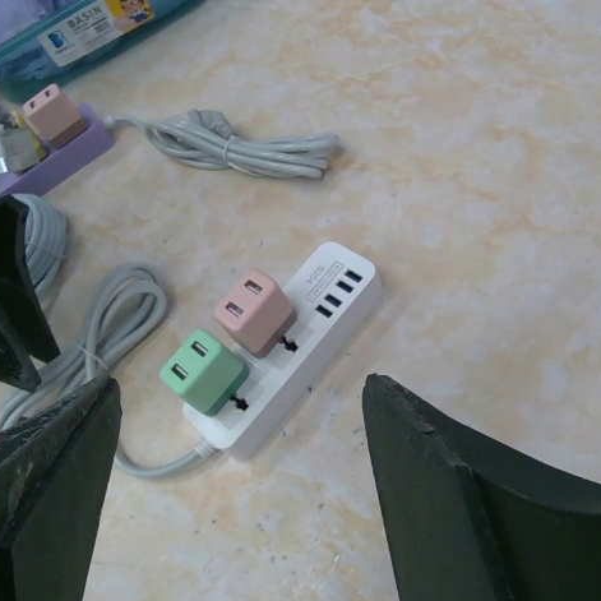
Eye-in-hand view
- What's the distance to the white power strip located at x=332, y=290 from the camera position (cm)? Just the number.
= 37.0
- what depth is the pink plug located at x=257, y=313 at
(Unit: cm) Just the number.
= 32.9
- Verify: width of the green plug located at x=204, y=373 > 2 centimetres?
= Yes
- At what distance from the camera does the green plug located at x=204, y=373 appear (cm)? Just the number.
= 32.3
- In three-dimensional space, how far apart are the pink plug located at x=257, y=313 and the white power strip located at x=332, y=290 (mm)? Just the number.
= 67
